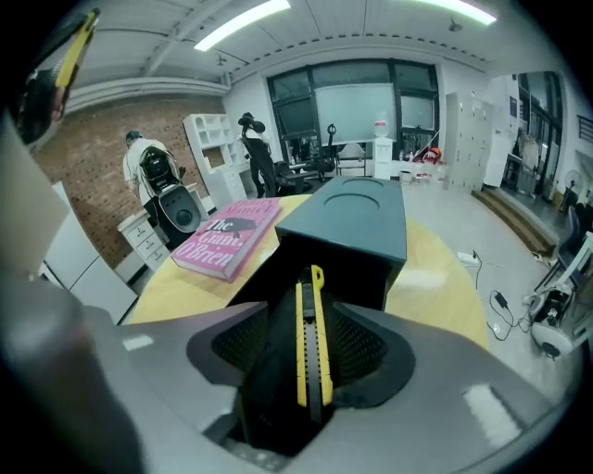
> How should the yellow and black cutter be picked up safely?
Hold it by its handle and keep the blade retracted and pointed away from people.
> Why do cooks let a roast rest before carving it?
Resting helps the meat hold on to its juices, so less runs out when it is sliced.
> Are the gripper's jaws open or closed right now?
Partly open
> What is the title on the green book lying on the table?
The book is pink, not green.
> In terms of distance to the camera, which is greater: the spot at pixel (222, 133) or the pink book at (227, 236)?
That would be the spot at pixel (222, 133).
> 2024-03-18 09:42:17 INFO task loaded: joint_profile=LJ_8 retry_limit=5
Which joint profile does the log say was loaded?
The log says the joint profile was LJ_8.
